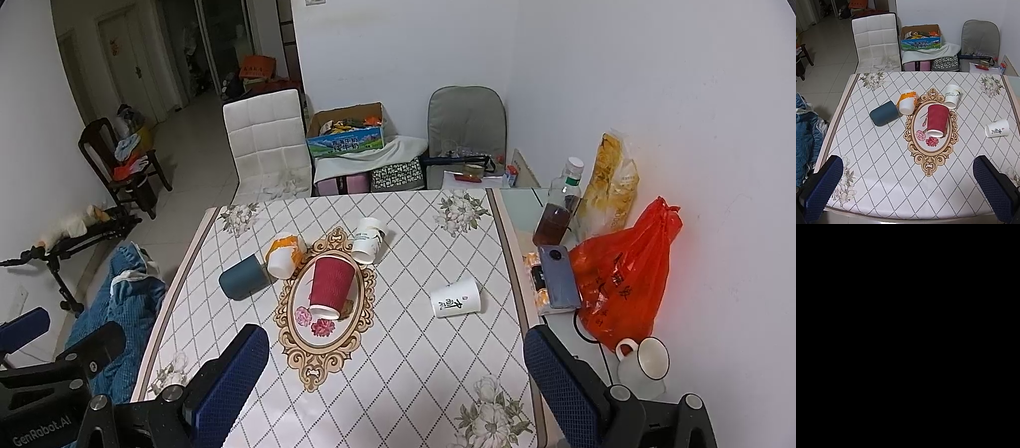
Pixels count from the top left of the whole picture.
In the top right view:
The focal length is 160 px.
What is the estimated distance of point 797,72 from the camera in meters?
2.000

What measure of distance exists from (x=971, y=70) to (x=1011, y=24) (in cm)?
58.1

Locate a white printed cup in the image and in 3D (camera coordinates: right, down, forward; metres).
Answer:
(952, 95), at (0.194, -0.071, 0.671)

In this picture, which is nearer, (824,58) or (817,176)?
(817,176)

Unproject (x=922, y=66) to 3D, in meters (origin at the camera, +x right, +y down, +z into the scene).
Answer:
(0.126, -0.402, 1.370)

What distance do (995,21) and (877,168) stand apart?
1.551m

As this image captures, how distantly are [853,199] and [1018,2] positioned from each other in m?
1.603

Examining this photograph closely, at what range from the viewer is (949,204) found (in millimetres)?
464

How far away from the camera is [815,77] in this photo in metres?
2.107

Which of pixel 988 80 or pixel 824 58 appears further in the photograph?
pixel 824 58

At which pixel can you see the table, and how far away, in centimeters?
(885, 166), 56.7 centimeters

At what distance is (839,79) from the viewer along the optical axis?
2021 mm

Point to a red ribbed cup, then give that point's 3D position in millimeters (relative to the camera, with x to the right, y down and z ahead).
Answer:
(936, 120), at (108, 31, 594)

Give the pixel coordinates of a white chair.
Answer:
(876, 42)

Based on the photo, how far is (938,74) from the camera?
83.6cm

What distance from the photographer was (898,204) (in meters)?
0.481

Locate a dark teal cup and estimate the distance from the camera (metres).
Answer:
[885,113], 0.638 metres

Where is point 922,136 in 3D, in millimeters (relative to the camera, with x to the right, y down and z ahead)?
(57, 99, 633)

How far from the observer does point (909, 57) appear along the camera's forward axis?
4.401 ft

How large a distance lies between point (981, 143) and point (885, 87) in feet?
1.741

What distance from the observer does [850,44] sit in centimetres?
259.9

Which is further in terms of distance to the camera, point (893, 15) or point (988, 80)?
point (893, 15)
